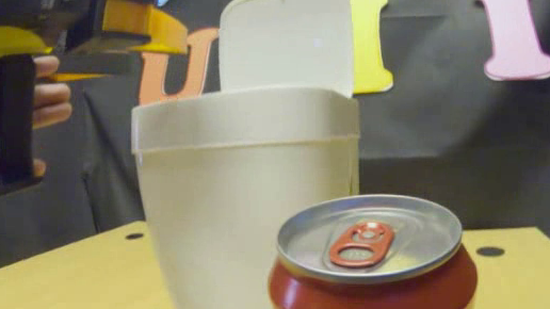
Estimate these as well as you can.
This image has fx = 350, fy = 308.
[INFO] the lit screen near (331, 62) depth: not in this picture
[INFO] more distant: point (291, 273) or point (548, 262): point (548, 262)
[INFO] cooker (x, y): not visible
[INFO] the lid near (288, 38) depth from viewpoint: 17 inches
